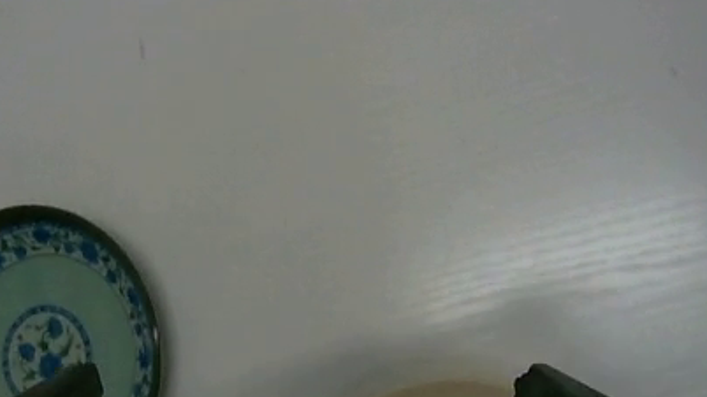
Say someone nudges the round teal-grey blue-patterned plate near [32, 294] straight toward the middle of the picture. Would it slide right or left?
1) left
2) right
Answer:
2
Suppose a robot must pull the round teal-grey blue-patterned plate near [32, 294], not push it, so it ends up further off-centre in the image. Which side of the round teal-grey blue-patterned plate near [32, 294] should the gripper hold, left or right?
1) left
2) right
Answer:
1
